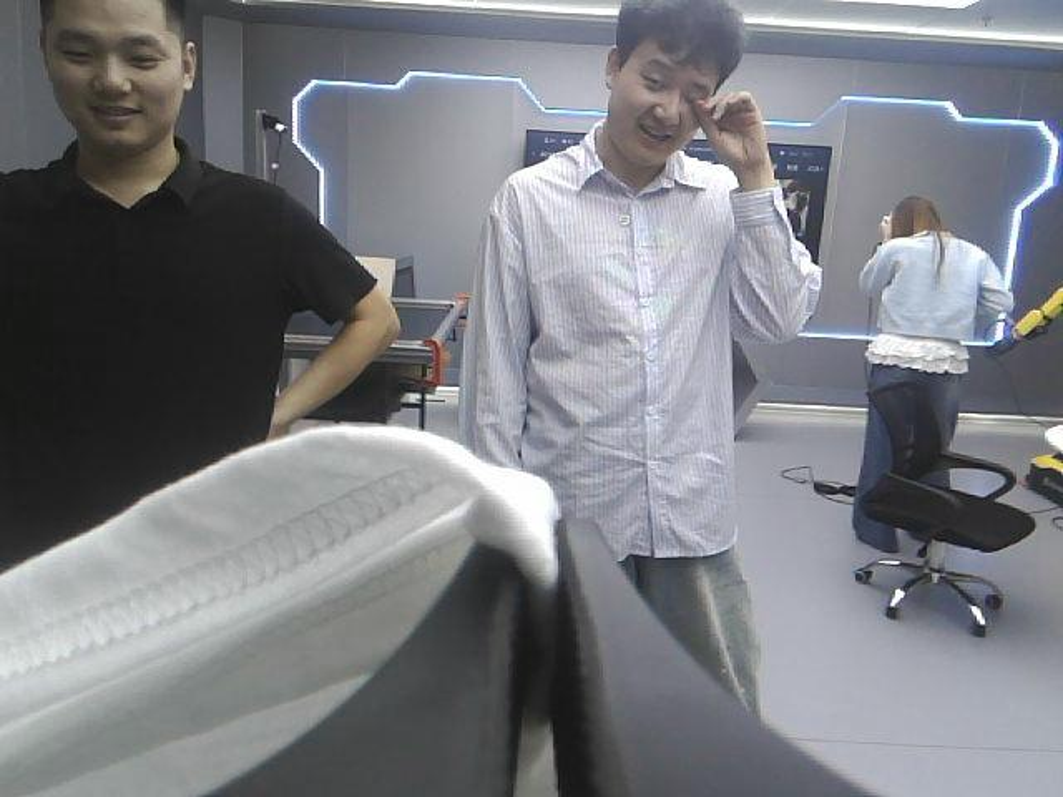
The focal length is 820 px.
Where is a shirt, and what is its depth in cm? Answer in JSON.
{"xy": [615, 291], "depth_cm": 97.0}
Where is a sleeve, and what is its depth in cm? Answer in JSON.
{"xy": [492, 405], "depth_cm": 99.9}
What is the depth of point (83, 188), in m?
0.924
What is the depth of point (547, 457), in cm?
101.9
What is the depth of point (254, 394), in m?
1.060
